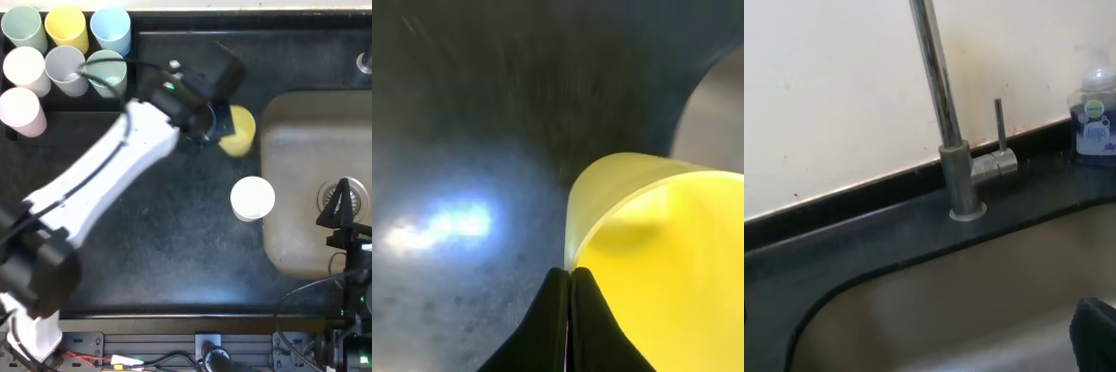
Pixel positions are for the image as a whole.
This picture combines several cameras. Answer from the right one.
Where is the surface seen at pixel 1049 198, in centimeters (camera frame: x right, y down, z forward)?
(13.8, 1.5, 40.3)

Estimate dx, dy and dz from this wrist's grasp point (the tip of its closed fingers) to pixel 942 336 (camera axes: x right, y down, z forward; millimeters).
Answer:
(20, 140, 297)

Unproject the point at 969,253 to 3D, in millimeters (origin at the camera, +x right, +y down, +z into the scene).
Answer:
(43, 74, 371)

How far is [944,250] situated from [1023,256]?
0.301ft

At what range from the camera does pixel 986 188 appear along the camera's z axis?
1.486ft

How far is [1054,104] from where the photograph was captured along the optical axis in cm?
49.5

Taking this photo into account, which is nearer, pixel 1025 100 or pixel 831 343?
pixel 831 343

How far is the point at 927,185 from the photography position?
484 mm

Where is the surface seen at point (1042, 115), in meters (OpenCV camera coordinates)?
(0.160, -0.102, 0.497)

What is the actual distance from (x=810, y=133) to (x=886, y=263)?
20.7cm

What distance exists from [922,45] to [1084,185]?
24.7 cm

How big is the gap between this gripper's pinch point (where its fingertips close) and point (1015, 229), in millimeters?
295

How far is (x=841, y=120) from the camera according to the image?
1.465ft

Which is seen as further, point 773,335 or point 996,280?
point 996,280

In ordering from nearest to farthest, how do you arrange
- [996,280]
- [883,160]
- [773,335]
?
[773,335]
[996,280]
[883,160]

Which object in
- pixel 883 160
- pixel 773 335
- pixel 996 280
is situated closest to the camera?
pixel 773 335

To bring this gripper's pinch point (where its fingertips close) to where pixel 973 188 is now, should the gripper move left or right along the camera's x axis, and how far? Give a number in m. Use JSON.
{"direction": "right", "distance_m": 0.056}

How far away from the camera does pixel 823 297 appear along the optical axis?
0.34 meters

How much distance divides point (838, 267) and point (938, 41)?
27.1cm

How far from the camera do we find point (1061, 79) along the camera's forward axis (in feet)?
1.59

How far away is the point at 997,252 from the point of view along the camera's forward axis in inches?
14.87

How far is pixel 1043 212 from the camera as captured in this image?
1.262ft

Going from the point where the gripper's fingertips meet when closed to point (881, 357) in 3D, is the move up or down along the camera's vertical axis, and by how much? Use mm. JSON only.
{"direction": "down", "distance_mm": 154}

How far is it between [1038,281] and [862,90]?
0.32 metres

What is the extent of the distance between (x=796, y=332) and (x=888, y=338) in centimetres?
10.7

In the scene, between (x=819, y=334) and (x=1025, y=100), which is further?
(x=1025, y=100)

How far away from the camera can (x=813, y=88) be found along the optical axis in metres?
0.43
